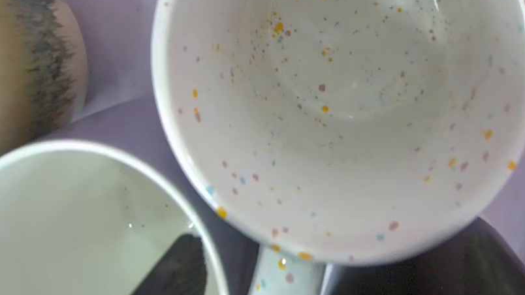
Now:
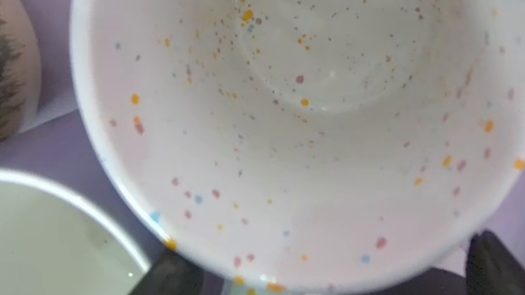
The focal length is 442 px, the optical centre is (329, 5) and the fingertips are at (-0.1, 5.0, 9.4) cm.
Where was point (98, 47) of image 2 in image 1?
[171, 49]
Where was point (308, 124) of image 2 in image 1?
[328, 128]
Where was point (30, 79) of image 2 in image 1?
[80, 76]
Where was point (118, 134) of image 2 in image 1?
[183, 120]
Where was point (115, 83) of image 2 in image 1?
[182, 79]
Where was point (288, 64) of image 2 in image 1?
[312, 73]
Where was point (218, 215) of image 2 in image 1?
[258, 194]
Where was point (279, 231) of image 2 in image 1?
[307, 212]
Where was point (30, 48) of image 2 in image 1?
[80, 49]
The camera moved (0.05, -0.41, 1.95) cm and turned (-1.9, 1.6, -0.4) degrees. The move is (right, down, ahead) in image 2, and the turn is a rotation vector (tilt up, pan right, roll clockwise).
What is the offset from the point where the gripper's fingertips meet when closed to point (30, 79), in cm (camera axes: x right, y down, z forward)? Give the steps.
In image 1: (80, 76)
Lens distortion: small
With the camera's turn undone = (80, 76) rotated by (1.9, -1.6, 0.4) degrees = (64, 60)
Parallax in x = 64 - 30 = 34 px
Pixels from centre = 64 - 329 = -265 px
Depth = (focal length * move right - pixels from centre * move ahead) / parallax = (442 * 0.05 - (-265) * 1.95) / 34 = (22.1 - (-516.75)) / 34 = 538.85 / 34 = 15.8 cm
Right of the camera ≈ -10.7 cm
Down from the camera ≈ 2.5 cm
Offset = (right, down, depth) - fingertips = (-10.7, 2.5, 15.8) - (-0.1, 5.0, 9.4) = (-10.6, -2.5, 6.4) cm
Between the fingers? no
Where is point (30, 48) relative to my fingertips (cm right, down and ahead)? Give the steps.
In image 1: (80, 49)
Lens distortion: small
With the camera's turn undone = (80, 49) rotated by (1.9, -1.6, 0.4) degrees = (64, 33)
Parallax in x = 64 - 30 = 34 px
Pixels from centre = 64 - 329 = -265 px
Depth = (focal length * move right - pixels from centre * move ahead) / parallax = (442 * 0.05 - (-265) * 1.95) / 34 = (22.1 - (-516.75)) / 34 = 538.85 / 34 = 15.8 cm
Right of the camera ≈ -10.7 cm
Down from the camera ≈ 1.4 cm
Offset = (right, down, depth) - fingertips = (-10.7, 1.4, 15.8) - (-0.1, 5.0, 9.4) = (-10.6, -3.6, 6.4) cm
Between the fingers? no
